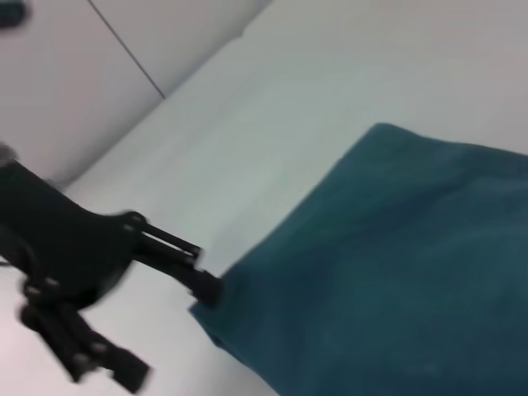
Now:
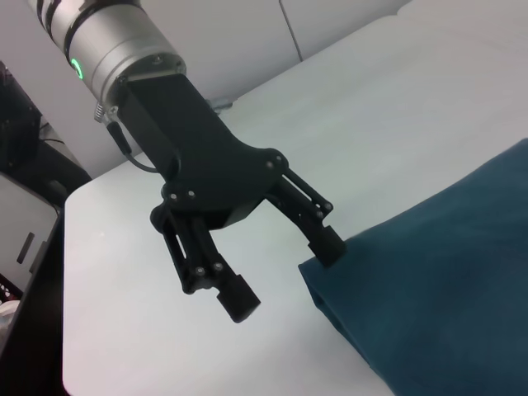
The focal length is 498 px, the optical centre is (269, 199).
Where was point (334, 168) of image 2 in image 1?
[212, 198]
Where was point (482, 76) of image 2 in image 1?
[325, 78]
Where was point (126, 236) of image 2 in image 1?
[18, 324]
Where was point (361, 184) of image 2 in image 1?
[239, 207]
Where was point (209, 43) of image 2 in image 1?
[63, 102]
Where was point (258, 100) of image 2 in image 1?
[130, 147]
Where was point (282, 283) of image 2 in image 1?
[182, 328]
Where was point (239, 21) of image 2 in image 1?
[89, 75]
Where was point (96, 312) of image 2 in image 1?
out of view
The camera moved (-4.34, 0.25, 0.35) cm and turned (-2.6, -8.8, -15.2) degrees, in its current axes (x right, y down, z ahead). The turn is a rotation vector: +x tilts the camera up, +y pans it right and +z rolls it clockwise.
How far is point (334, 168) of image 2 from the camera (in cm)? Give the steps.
Match in image 1: (212, 198)
Lens distortion: small
Corrected for the turn = (212, 198) rotated by (2.6, 8.8, 15.2) degrees = (293, 171)
Shift in x = 293 - 334 = -41 px
Pixels from centre = 293 - 269 = 24 px
Depth = (focal length * move right - pixels from centre * move ahead) / shift = (498 * (-4.34) - 24 * 0.35) / (-41) = (-2161.32 - 8.4) / (-41) = -2169.72 / (-41) = 52.9 cm
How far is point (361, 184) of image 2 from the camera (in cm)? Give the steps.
Match in image 1: (239, 207)
Lens distortion: small
Corrected for the turn = (239, 207) rotated by (2.6, 8.8, 15.2) degrees = (317, 187)
Shift in x = 317 - 361 = -44 px
Pixels from centre = 317 - 269 = 48 px
Depth = (focal length * move right - pixels from centre * move ahead) / shift = (498 * (-4.34) - 48 * 0.35) / (-44) = (-2161.32 - 16.8) / (-44) = -2178.12 / (-44) = 49.5 cm
